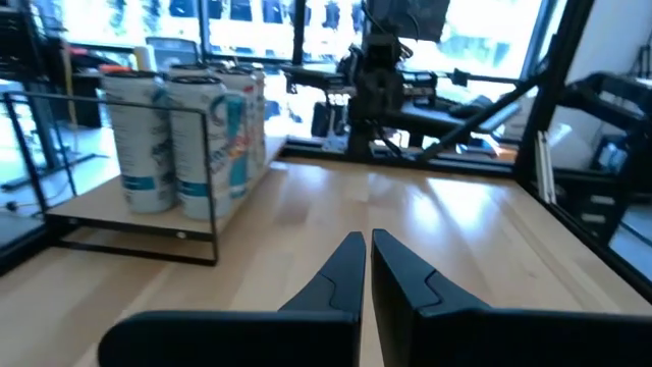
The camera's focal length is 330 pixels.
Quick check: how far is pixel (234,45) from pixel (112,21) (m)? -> roughly 1.10 meters
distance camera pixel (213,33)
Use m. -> roughly 3.12 meters
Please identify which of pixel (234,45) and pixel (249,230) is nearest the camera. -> pixel (249,230)
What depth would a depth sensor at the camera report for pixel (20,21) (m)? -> roughly 1.66 meters
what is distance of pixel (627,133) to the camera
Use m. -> roughly 0.67 meters
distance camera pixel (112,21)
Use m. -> roughly 2.99 meters
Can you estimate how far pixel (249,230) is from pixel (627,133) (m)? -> roughly 0.78 meters
